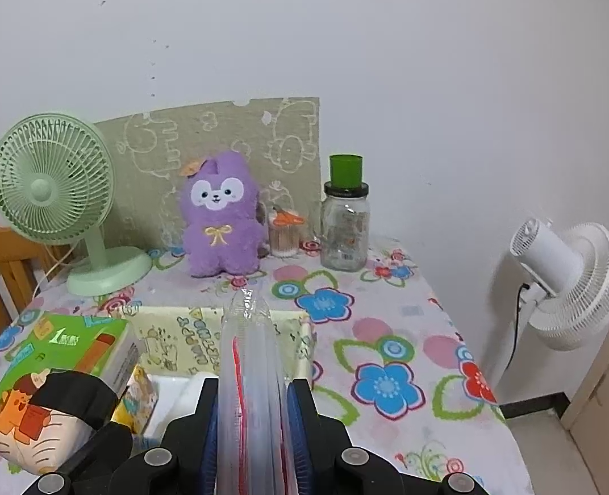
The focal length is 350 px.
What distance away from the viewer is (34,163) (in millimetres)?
384

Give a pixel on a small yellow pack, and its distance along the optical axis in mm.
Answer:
(138, 396), 277 mm

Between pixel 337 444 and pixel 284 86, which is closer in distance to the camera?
pixel 337 444

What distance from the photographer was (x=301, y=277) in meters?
0.574

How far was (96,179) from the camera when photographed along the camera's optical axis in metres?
0.440

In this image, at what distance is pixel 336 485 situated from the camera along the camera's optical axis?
0.067 meters

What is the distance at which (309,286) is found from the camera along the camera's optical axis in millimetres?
547

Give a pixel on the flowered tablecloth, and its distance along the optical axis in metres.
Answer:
(399, 367), 0.379 metres

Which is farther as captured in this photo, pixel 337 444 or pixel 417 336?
pixel 417 336

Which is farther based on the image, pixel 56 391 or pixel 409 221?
pixel 409 221

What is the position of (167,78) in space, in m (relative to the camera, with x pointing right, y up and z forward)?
(-0.242, 0.329, 0.571)

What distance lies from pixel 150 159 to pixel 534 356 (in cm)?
124.5

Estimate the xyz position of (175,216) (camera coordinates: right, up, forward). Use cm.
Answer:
(-26.1, 6.8, 68.2)

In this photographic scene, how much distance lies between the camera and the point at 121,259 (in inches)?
23.92

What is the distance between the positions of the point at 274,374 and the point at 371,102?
62.4 centimetres

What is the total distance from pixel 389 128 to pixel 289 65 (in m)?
0.221

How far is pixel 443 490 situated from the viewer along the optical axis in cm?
6.0

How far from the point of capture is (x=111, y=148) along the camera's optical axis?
2.002ft

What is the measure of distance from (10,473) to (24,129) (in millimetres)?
454
